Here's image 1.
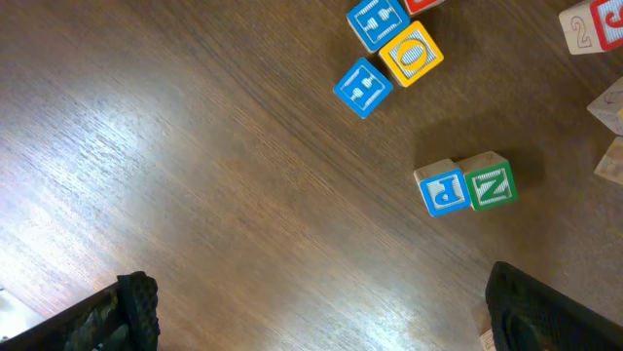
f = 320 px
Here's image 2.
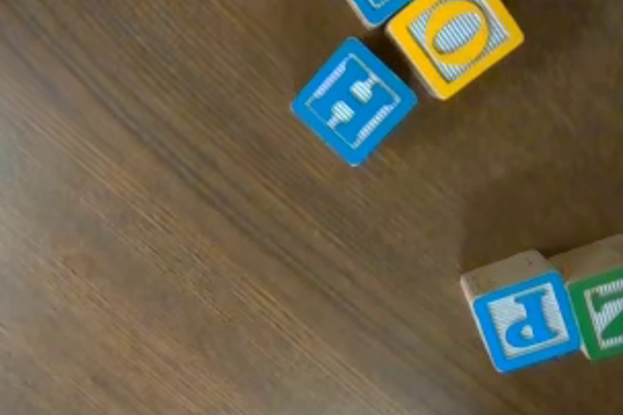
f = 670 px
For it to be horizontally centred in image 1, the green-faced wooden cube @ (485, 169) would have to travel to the left.
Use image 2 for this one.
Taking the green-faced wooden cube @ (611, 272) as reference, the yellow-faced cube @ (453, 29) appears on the left side in the photo.
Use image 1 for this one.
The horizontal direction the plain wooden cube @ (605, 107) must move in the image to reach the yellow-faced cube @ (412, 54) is left.
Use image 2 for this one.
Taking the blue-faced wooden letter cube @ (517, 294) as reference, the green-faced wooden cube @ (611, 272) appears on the right side in the photo.
